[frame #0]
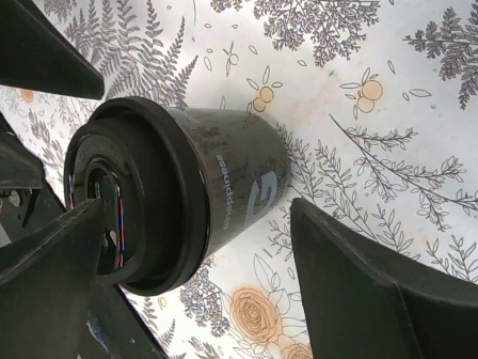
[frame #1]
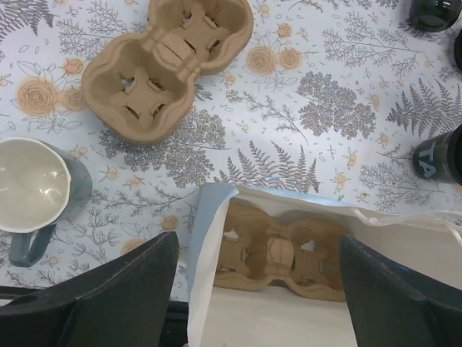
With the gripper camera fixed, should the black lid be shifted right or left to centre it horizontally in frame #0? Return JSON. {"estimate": "right"}
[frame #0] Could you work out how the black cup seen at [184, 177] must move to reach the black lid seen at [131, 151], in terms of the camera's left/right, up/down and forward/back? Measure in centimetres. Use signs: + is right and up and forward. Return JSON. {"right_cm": -2.1, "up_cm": 1.1, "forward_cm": -0.1}
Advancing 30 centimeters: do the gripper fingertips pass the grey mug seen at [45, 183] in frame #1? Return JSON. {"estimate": true}
